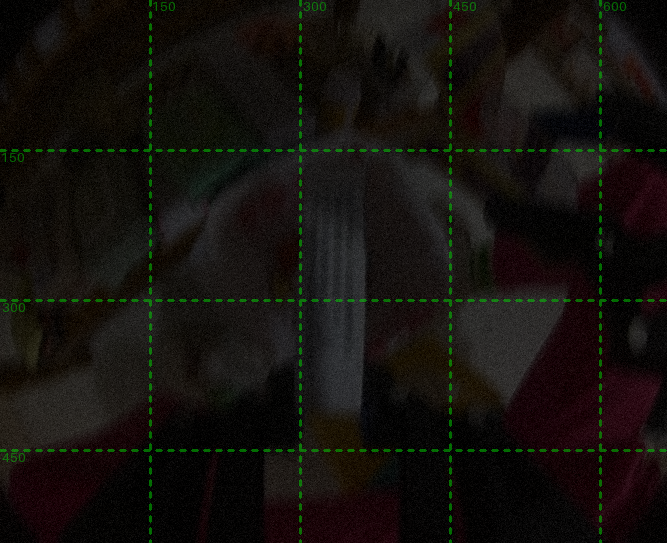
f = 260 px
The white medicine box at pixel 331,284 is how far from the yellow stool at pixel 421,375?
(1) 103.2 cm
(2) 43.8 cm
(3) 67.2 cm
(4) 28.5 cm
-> (2)
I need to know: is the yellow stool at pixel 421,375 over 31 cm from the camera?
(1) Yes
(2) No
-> (1)
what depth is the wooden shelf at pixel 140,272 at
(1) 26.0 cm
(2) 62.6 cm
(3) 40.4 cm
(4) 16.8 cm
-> (1)
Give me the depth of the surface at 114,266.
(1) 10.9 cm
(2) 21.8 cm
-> (2)
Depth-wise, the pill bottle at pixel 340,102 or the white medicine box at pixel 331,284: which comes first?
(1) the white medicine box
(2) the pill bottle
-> (1)
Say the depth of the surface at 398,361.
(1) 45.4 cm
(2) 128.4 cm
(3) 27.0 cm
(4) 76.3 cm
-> (1)
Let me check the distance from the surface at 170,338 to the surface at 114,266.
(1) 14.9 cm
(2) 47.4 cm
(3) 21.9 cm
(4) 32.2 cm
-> (3)
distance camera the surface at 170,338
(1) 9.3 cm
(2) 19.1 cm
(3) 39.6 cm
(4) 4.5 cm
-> (3)
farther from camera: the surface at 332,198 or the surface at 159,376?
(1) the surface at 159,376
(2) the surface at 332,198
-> (1)
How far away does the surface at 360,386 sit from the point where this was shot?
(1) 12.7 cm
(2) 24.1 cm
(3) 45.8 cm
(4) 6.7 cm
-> (4)
